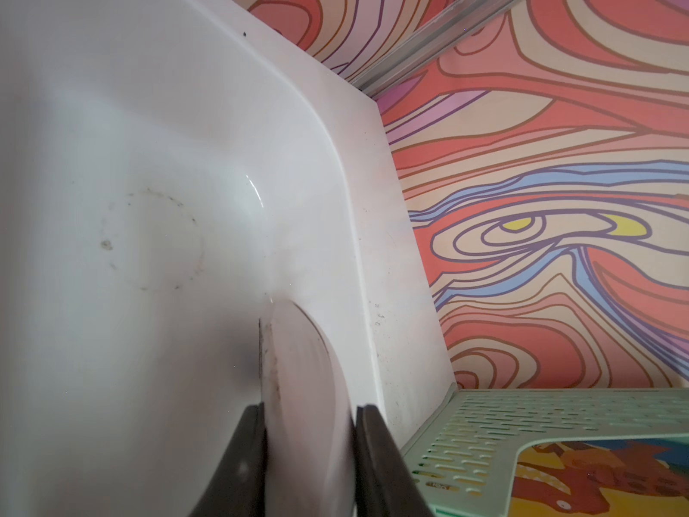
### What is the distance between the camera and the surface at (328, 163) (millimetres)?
169

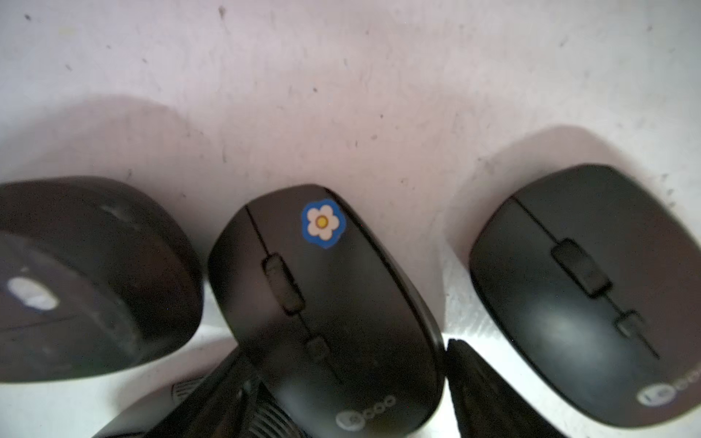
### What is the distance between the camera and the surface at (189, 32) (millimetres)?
70

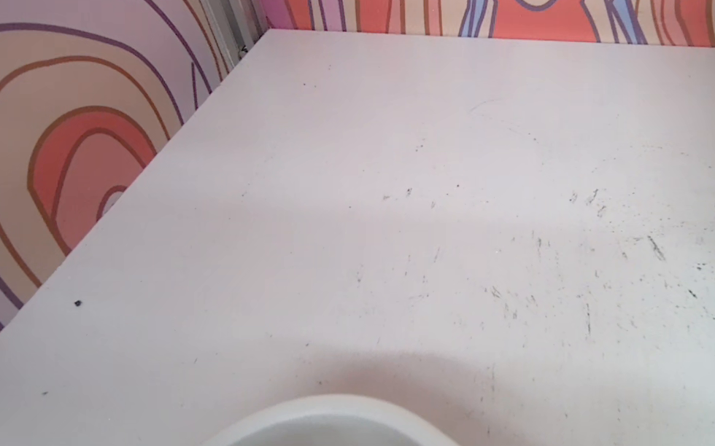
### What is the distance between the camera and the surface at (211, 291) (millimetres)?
271

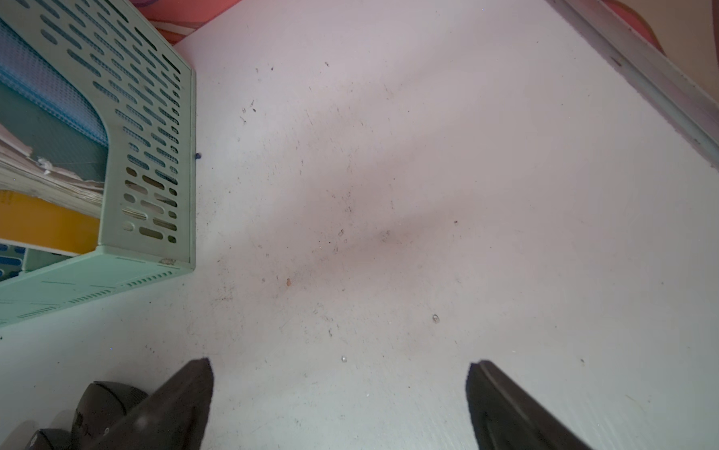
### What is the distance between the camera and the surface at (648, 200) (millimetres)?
200

